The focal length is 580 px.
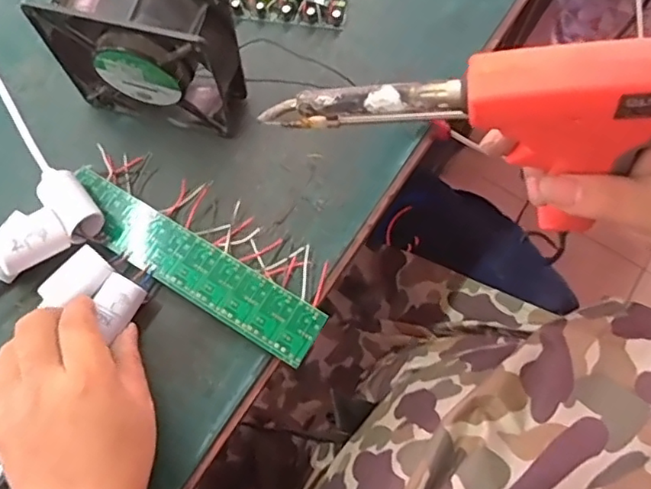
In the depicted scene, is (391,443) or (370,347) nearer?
(391,443)

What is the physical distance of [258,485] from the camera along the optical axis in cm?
50.8

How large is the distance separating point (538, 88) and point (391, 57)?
0.237m

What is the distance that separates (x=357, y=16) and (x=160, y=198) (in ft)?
0.724

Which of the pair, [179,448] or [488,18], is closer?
[179,448]

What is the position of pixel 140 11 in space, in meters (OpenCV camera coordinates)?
(-0.108, -0.136, 0.330)

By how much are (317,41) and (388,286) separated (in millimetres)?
251

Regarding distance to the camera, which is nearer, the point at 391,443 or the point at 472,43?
the point at 391,443

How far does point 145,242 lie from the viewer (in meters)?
0.391

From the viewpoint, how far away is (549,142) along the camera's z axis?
0.281 m

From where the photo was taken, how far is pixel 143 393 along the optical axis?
0.345 meters

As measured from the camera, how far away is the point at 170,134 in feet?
1.423

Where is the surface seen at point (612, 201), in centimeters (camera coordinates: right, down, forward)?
(14.0, -2.1, 29.5)

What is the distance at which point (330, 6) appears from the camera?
463mm

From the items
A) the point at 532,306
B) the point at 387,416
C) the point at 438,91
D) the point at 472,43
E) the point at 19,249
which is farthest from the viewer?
the point at 532,306

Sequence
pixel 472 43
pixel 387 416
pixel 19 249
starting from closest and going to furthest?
pixel 19 249, pixel 387 416, pixel 472 43

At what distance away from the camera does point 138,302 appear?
37.2 cm

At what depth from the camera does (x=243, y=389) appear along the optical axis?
0.380 metres

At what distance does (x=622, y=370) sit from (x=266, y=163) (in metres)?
0.259

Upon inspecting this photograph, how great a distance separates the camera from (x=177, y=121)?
0.437 metres

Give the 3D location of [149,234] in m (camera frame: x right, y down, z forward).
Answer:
(-0.120, -0.007, 0.392)

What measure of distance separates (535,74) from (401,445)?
22.4 cm

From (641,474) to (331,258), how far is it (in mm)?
219
